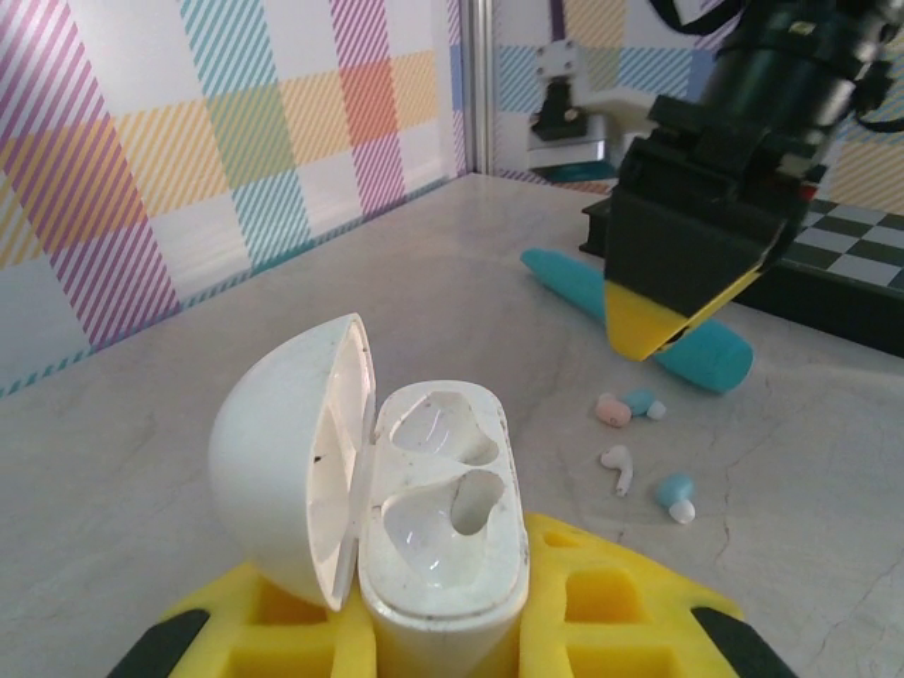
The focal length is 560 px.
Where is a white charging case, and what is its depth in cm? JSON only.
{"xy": [325, 483], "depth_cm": 6.5}
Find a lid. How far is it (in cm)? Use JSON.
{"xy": [290, 476], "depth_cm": 5.6}
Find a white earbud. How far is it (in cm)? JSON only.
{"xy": [616, 459], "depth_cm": 32.7}
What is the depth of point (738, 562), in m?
0.267
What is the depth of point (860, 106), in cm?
21.9
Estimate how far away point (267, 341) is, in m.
0.460
